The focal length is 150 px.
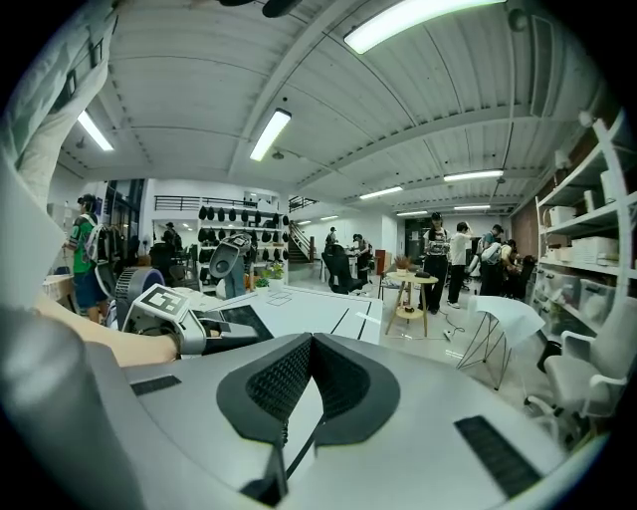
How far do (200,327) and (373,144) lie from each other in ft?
10.09

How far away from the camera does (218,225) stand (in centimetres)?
262.1

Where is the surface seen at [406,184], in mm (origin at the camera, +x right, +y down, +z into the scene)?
(2464, -2013, 3465)

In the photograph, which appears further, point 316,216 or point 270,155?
point 316,216

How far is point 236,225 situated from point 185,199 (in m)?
4.34

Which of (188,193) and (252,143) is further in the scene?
(188,193)

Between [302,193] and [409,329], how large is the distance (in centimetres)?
409.0

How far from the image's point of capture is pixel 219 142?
1.97 meters

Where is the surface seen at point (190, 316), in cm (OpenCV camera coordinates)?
(-15.8, 7.2, 15.2)

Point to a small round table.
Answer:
(417,284)

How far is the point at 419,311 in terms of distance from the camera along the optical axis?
5.030 feet

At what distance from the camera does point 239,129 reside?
69.08 inches

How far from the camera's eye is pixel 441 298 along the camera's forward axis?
103.71 inches

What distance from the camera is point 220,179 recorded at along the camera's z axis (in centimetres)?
296.1

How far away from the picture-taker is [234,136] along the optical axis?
1.75m

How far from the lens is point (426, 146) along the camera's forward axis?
1923 millimetres

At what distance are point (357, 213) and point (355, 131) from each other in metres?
3.05

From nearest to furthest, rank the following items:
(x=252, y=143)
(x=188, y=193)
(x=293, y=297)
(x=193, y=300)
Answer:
1. (x=293, y=297)
2. (x=193, y=300)
3. (x=252, y=143)
4. (x=188, y=193)
